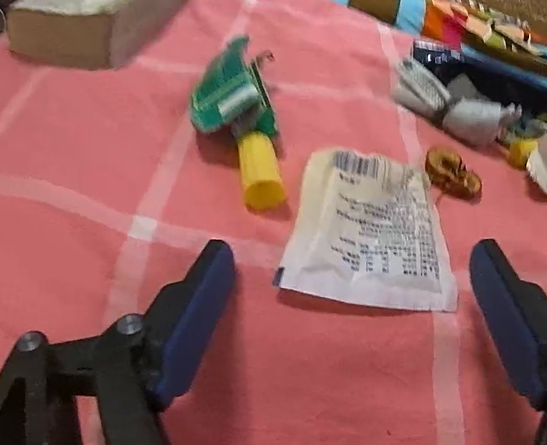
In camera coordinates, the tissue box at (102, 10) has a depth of 0.17 meters.
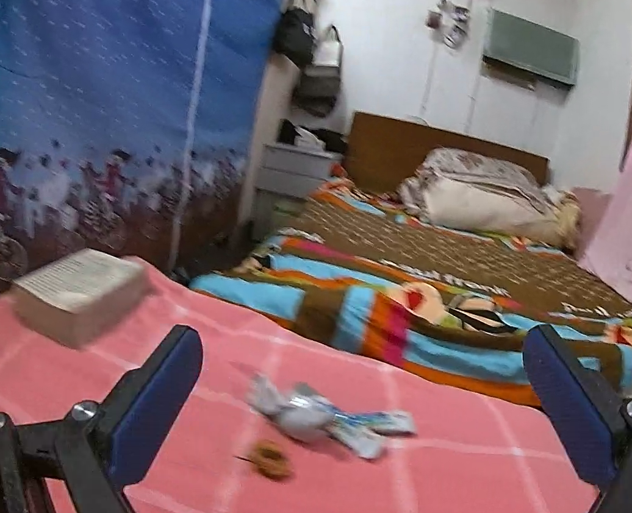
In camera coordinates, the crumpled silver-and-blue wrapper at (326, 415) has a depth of 0.24 meters.
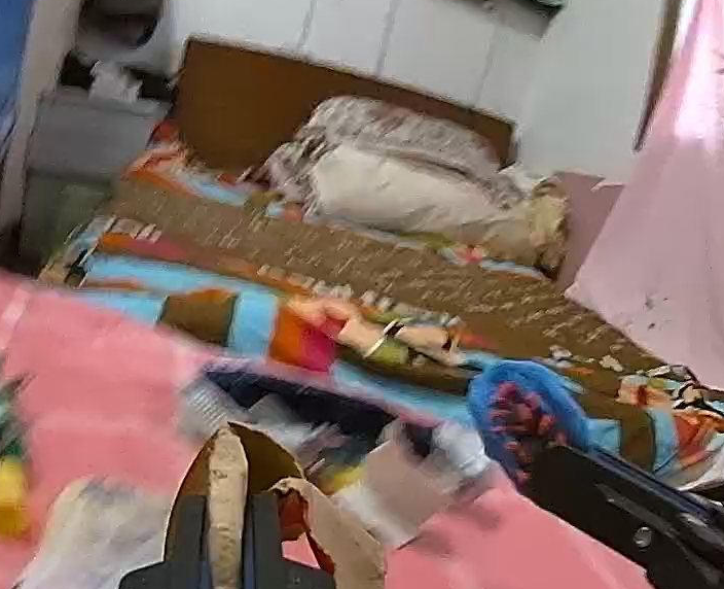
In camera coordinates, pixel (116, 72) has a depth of 2.07 meters.
